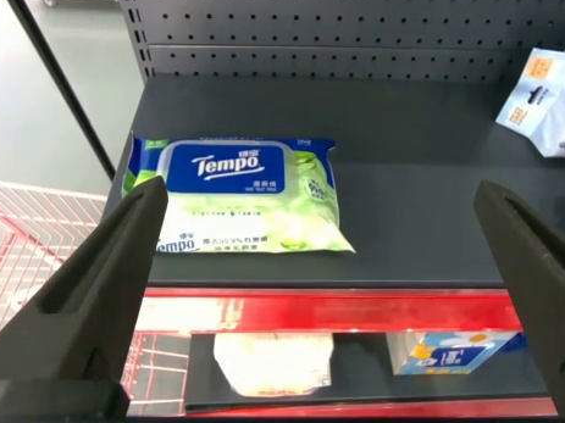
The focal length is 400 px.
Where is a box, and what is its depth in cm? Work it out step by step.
Pixel: (425, 354)
Edges: (390, 354), (496, 351)
Span in pixels = sqrt((496 - 390)**2 + (354 - 351)**2) = 106 px
Actual span ~ 15.6 cm
Distance from the camera = focal length * actual span / span in pixels = 400 * 15.6 / 106 = 58.9 cm
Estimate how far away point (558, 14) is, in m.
0.45
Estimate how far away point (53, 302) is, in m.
0.08
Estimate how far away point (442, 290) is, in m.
0.33
